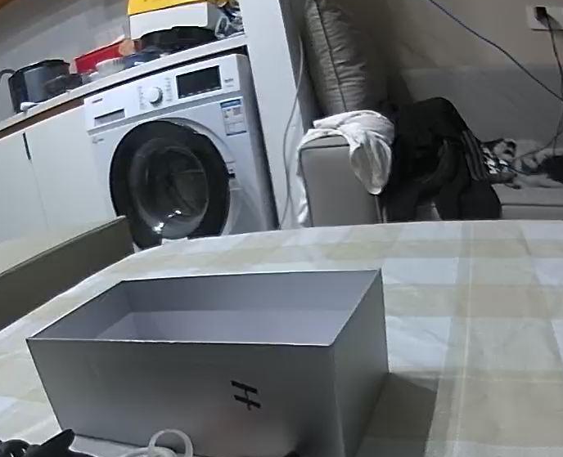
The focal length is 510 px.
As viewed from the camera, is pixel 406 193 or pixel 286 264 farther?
pixel 406 193

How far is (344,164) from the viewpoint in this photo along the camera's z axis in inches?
49.20

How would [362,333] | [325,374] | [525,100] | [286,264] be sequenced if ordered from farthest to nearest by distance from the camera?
[525,100] > [286,264] > [362,333] > [325,374]

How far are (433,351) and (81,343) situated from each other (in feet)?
0.699

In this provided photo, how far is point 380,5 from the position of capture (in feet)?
5.982

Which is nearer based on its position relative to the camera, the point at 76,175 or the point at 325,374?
the point at 325,374

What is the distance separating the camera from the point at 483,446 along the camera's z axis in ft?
0.676

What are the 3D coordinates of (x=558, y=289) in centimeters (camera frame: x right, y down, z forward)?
(23.0, 3.8, 37.5)

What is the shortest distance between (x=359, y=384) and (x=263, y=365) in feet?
0.167

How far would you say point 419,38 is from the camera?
180.5 cm

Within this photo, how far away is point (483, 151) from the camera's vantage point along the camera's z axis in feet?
4.664

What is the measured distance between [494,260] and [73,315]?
1.262 feet

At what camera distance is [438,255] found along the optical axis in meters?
0.505

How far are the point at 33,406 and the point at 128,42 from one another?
205.8 centimetres

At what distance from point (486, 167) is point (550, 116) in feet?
1.238

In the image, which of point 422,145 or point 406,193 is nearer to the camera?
point 406,193

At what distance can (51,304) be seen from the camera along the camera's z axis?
1.851 feet

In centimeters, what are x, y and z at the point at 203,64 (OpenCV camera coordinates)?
(-23.4, -52.8, 152.5)

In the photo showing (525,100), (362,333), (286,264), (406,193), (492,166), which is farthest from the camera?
(525,100)

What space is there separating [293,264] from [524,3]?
1700 mm

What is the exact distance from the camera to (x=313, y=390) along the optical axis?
7.99 inches

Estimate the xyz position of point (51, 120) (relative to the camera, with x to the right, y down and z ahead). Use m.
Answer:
(-0.885, -0.472, 1.837)

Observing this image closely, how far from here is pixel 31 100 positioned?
1.899 m
